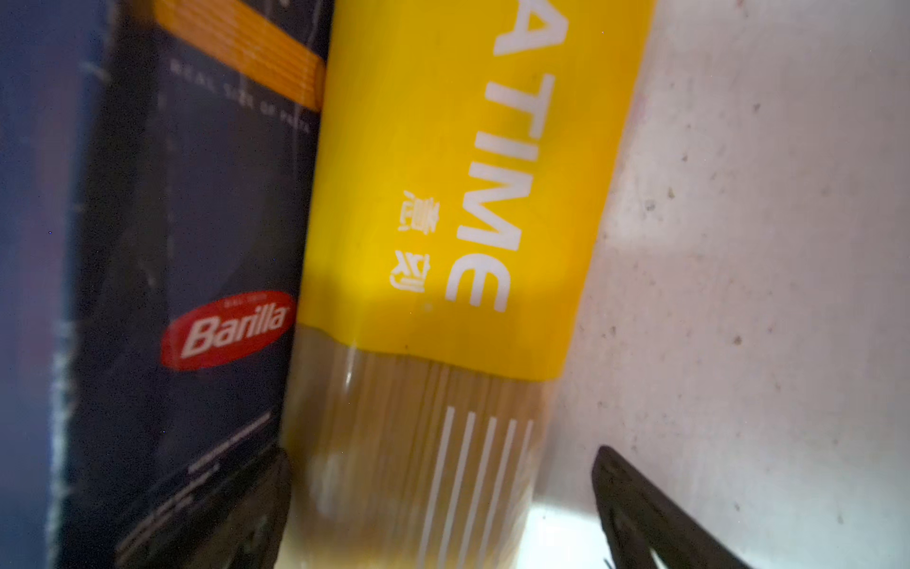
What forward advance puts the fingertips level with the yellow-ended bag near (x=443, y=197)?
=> About 1.8 cm along the axis.
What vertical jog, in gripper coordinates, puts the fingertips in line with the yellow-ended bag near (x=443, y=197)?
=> You'd move 7.0 cm up.
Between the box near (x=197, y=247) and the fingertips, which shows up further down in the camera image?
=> In the camera image, the fingertips appear further down.
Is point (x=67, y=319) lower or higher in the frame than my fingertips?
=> In the frame, point (x=67, y=319) appears higher than the fingertips.
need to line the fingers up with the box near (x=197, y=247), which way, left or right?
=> I'm going with left.
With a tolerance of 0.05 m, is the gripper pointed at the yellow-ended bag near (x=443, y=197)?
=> No
